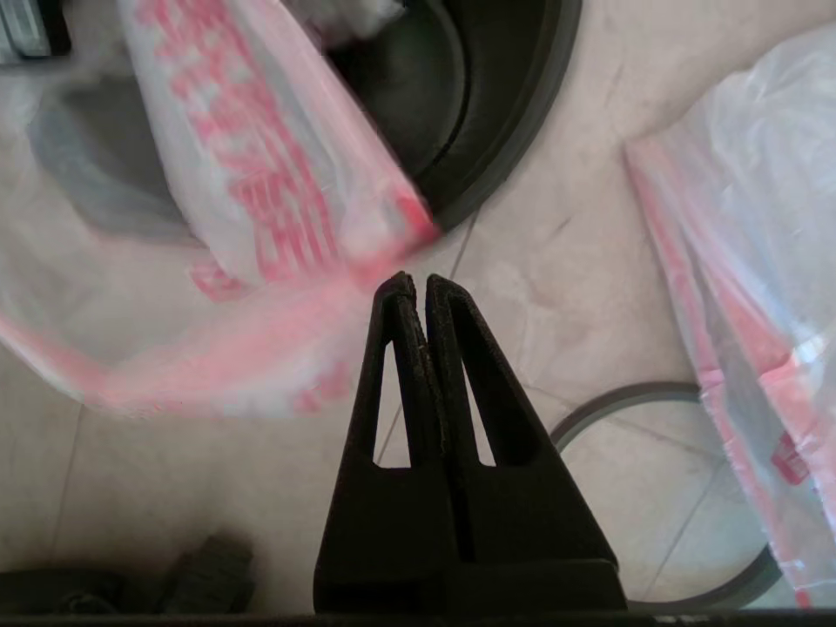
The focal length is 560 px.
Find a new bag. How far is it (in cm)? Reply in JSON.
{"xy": [803, 260], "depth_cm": 36.5}
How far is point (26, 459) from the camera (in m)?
0.578
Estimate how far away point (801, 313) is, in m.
0.359
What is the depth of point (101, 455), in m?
0.567
